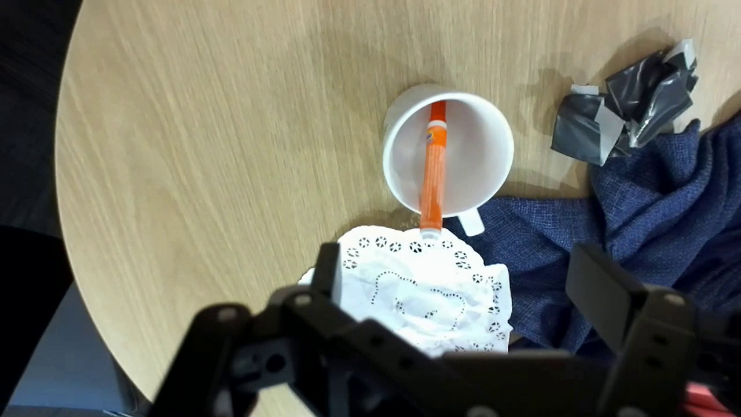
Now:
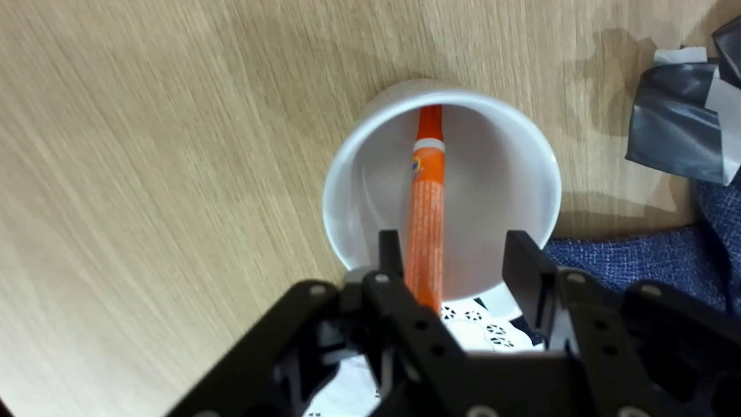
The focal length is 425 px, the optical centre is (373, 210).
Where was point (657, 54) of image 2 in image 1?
[572, 87]
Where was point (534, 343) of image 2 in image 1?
[484, 263]
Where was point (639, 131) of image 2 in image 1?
[559, 132]
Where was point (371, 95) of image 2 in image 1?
[401, 90]
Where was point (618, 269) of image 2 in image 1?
[540, 218]
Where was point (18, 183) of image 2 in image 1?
[145, 121]
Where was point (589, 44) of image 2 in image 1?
[535, 76]
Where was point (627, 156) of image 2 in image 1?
[552, 147]
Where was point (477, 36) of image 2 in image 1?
[470, 61]
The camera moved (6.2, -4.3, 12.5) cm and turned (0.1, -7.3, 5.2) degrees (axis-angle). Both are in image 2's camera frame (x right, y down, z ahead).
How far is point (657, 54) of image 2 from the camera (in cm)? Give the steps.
In image 1: (572, 87)
Lens distortion: small
With the camera's turn undone = (572, 87) rotated by (-0.1, 7.3, -5.2) degrees = (629, 58)
Parallax in x = 629 - 657 = -28 px
Pixels from centre = 629 - 373 = 256 px
Depth = (focal length * move right - pixels from centre * move ahead) / parallax = (425 * 6.2 - 256 * 12.5) / (-28) = (2635 - 3200) / (-28) = -565 / (-28) = 20.2 cm
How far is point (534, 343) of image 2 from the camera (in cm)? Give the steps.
In image 1: (484, 263)
Lens distortion: small
With the camera's turn undone = (484, 263) rotated by (-0.1, 7.3, -5.2) degrees = (549, 253)
Parallax in y = 253 - 343 = -90 px
Pixels from centre = 253 - 210 = 43 px
Depth = (focal length * move down - pixels from centre * move ahead) / parallax = (425 * (-4.3) - 43 * 12.5) / (-90) = (-1827.5 - 537.5) / (-90) = -2365 / (-90) = 26.3 cm
